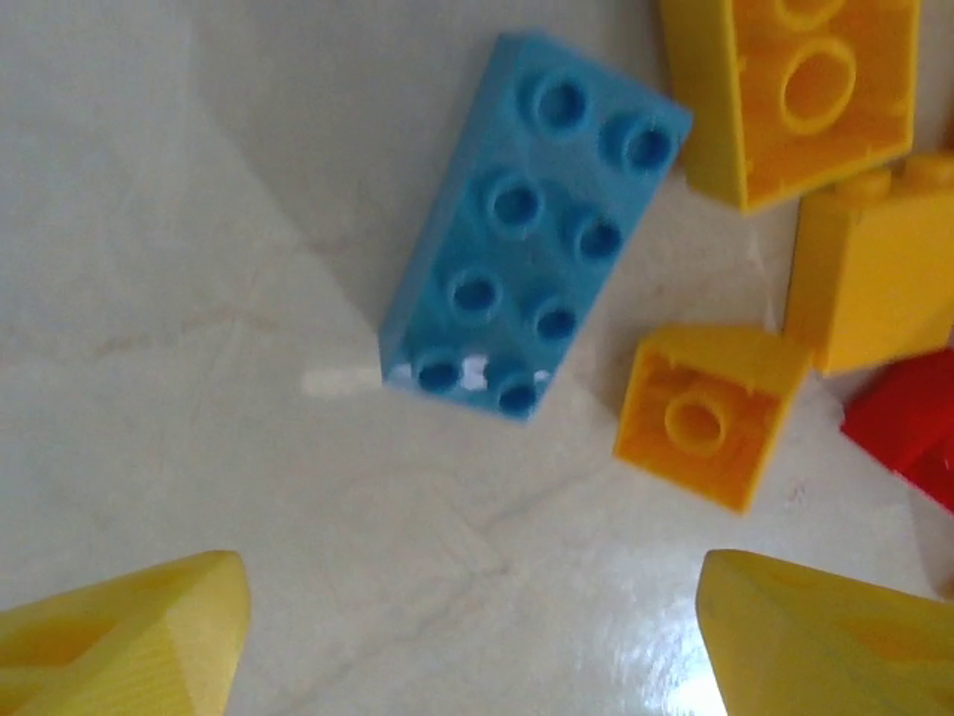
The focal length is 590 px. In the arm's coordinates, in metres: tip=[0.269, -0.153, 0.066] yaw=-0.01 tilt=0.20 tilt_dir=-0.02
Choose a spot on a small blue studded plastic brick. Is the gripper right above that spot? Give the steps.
Small blue studded plastic brick: at (568, 148)
Spot straight below the gripper: (428, 419)
Error right in the image ~ 0.020 m
Error up in the image ~ 0.062 m
Image right, in the arm's axes = (cos(yaw), sin(yaw)) = (cos(-0.01), sin(-0.01)) = (1.000, -0.010)
Image up, in the arm's axes = (-sin(yaw), cos(yaw)) = (0.010, 1.000)
Move = error right * image right + error up * image up = 0.020 * (1.000, -0.010) + 0.062 * (0.010, 1.000) = (0.021, 0.062) m
New position = tip + move = (0.269, -0.153) + (0.021, 0.062) = (0.290, -0.091) m
Length of the move = sqrt(0.021**2 + 0.062**2) = 0.065 m
Lined up (within 0.02 m)? 0.065 >= 0.02, so no
